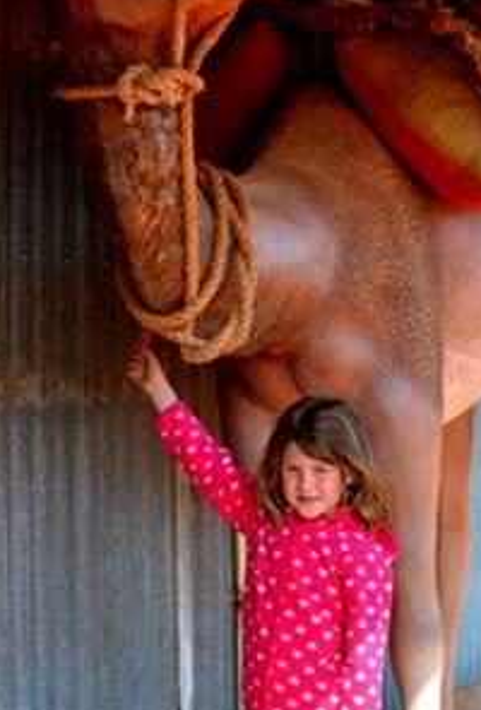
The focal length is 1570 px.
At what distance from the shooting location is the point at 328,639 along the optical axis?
3488 millimetres

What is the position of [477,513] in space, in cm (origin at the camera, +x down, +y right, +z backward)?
(78, 116, -763)

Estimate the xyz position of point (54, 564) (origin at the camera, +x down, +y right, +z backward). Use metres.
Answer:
(0.61, -0.54, -4.59)

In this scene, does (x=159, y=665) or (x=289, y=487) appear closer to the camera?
(x=289, y=487)

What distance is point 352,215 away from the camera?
4.37 meters

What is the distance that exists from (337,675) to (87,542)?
1.41 meters

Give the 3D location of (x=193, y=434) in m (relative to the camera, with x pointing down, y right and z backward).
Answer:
(0.19, -0.11, -3.79)

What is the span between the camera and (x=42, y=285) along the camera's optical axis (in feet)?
15.0

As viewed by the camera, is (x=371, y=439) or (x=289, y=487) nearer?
(x=289, y=487)

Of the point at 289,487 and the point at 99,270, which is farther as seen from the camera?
the point at 99,270

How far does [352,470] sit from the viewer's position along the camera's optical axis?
3491 mm

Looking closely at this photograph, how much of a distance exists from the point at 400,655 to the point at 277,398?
799 mm

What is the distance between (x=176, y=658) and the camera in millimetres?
5151

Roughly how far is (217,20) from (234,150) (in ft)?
3.61

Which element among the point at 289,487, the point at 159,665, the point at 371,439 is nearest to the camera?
the point at 289,487

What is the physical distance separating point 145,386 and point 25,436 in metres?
0.73

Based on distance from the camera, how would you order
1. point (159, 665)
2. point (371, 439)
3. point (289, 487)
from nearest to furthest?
1. point (289, 487)
2. point (371, 439)
3. point (159, 665)

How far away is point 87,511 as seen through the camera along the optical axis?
4.73 metres

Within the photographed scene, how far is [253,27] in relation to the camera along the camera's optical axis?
184 inches

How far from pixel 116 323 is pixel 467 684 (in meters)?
3.33

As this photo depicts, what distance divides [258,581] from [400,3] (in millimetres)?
1901

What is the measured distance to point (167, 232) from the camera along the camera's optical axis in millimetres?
3582

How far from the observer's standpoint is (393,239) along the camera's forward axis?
4.42 metres
